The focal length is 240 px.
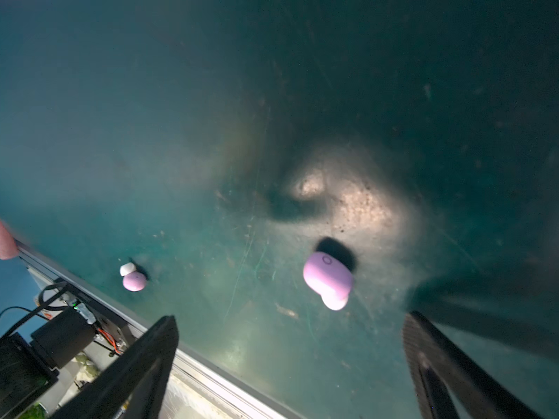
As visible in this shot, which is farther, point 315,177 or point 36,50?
point 36,50

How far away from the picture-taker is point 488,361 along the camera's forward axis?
0.318ft

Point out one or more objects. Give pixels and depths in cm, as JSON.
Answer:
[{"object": "small earbud", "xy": [134, 279], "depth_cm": 21.7}]

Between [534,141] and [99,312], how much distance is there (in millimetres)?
453

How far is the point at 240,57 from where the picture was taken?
0.088m

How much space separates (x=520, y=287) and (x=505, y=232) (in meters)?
0.021

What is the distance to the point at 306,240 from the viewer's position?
0.113 m

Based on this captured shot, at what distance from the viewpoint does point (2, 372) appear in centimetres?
29.5

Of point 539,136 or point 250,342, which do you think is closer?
point 539,136

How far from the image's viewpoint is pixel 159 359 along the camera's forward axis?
0.290 feet

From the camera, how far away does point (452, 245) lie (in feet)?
0.273

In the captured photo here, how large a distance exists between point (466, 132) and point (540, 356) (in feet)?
0.271

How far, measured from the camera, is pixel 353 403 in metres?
0.156

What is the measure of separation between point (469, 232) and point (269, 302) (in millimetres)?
111

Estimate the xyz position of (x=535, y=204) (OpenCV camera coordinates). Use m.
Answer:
(0.074, -0.001, 0.067)

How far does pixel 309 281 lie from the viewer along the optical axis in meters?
0.109

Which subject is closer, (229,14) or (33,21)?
(229,14)

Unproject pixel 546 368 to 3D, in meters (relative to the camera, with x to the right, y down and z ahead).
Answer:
(0.096, 0.054, 0.088)
